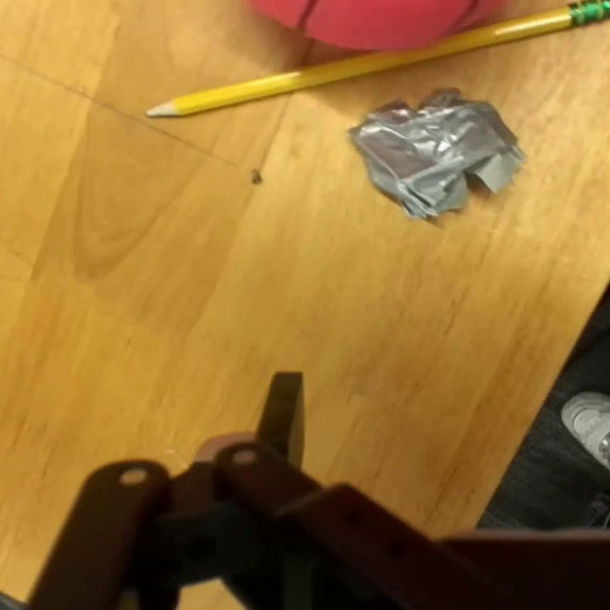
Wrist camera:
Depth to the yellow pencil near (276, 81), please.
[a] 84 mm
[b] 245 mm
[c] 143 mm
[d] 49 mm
b
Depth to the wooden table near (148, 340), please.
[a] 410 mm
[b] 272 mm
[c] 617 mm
b
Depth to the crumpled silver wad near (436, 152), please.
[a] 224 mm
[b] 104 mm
a
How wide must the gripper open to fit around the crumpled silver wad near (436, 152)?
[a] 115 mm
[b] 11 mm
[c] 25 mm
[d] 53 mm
d
